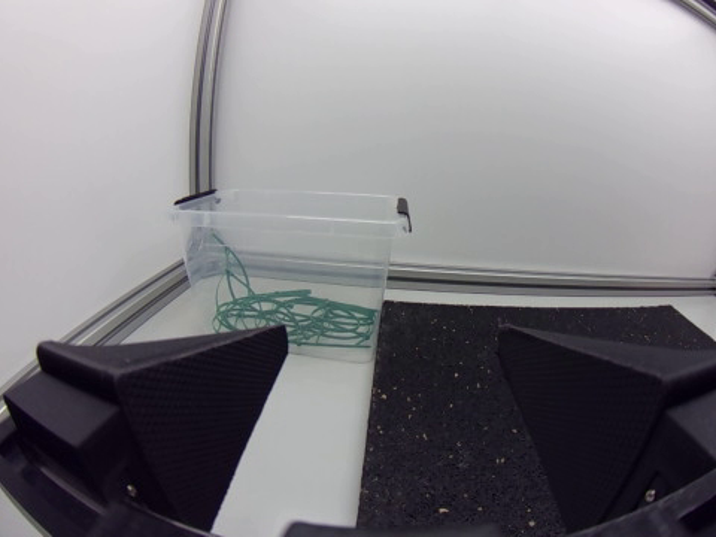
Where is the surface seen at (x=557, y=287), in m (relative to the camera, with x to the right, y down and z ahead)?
(0.390, 0.043, 0.585)

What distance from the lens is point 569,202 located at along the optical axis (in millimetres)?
565

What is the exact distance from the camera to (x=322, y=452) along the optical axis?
0.856 ft

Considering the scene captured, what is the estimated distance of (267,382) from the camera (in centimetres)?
9.5

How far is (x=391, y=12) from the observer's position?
1.598 ft

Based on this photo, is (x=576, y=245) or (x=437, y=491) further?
(x=576, y=245)

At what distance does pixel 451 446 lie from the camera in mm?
255

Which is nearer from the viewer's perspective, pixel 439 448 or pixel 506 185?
pixel 439 448

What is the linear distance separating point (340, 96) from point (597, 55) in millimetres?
530

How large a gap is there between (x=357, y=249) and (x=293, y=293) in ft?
0.288

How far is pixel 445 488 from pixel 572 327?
1.156ft

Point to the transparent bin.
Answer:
[287, 224]

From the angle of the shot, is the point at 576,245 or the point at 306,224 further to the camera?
the point at 576,245

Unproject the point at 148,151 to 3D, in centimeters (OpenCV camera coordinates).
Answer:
(-34.9, -18.1, 45.4)

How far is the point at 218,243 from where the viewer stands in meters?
0.351

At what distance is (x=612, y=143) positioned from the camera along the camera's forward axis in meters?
0.508

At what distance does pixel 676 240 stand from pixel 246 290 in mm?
913

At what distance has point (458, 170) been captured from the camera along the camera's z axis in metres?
0.577
